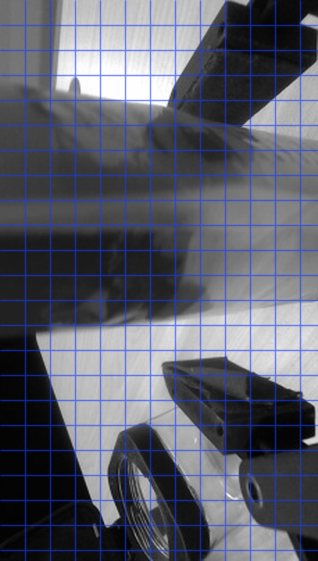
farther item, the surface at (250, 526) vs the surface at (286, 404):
The surface at (250, 526)
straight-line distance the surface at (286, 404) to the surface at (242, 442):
1.3 cm
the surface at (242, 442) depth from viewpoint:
6.5 cm
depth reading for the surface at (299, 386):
17.6 cm
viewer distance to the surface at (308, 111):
15.9 cm
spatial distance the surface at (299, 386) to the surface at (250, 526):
12.2 cm
